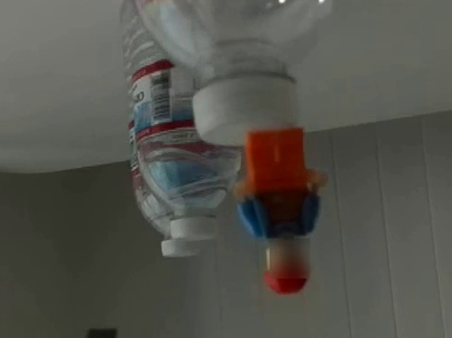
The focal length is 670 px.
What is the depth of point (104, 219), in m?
1.34
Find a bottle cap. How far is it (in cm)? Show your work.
Pixel: (246, 103)
Edges: (194, 114), (296, 106)
Apparent span = sqrt((296 - 194)**2 + (114 - 106)**2) = 102 px
Real span ~ 2.7 cm
Distance from the camera = focal length * real span / apparent span = 670 * 2.7 / 102 = 17.7 cm
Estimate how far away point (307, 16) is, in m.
0.18
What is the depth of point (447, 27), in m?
0.59
